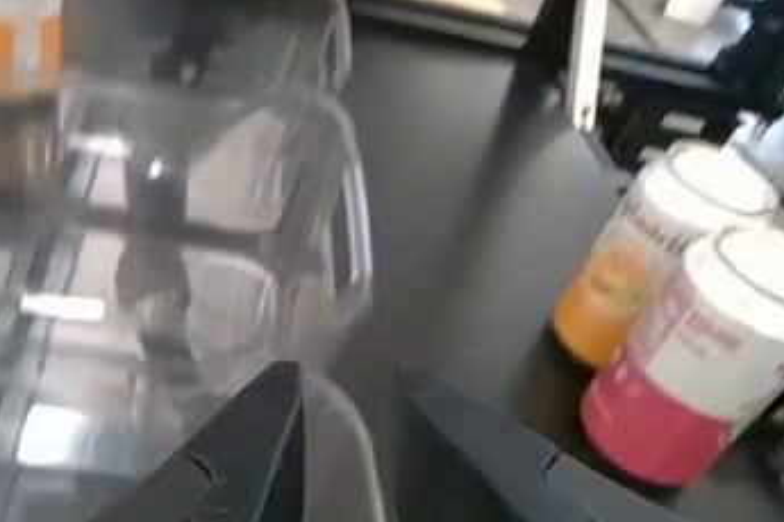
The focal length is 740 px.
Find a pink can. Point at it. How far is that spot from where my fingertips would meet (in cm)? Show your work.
Where the fingertips would meet: at (356, 398), depth ≈ 11.0 cm
Pink can: at (739, 325), depth ≈ 28.8 cm
Ahead = object depth − fingertip depth = 28.8 − 11.0 = 17.8 cm
Right of the fingertips ≈ 16.8 cm
Down from the fingertips ≈ 0.3 cm
Straight-line distance = √(ahead² + right² + down²) = √(17.8² + 16.8² + 0.3²) = 24.5 cm
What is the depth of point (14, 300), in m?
0.341
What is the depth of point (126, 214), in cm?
40.3
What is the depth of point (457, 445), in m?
0.077
